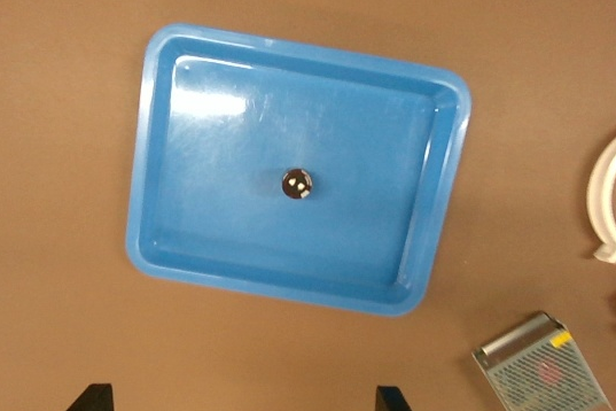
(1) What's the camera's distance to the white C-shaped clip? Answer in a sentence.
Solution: Its depth is about 0.467 m.
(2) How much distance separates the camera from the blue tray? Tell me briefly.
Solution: 0.480 m.
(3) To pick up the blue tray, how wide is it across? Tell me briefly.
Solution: Around 0.331 m, I'd say.
